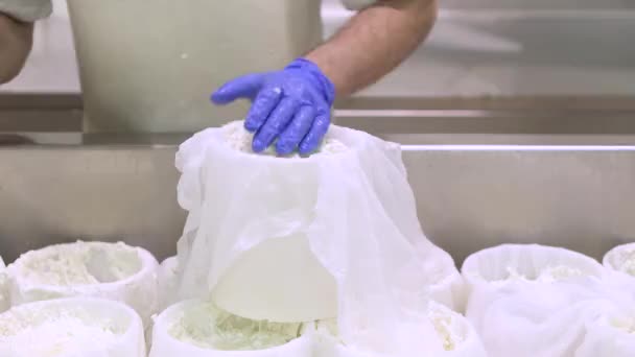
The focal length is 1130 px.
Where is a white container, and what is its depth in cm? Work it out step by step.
Position in the image: (87, 275)
Opposite edges: (8, 271), (156, 278)
Apparent size = √((156 − 8)² + (278 − 271)²) = 148 px
True size ≈ 20.0 cm
Depth = focal length × true size / apparent size = 1130 × 20.0 / 148 = 152.7 cm
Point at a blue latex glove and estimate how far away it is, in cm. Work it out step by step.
Position in the image: (284, 106)
Opposite edges: (212, 95), (330, 113)
Apparent size = √((330 − 212)² + (113 − 95)²) = 119 px
True size ≈ 14.6 cm
Depth = focal length × true size / apparent size = 1130 × 14.6 / 119 = 138.6 cm
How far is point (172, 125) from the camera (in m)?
1.869
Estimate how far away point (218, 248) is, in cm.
131.2
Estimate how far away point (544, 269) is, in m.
1.600
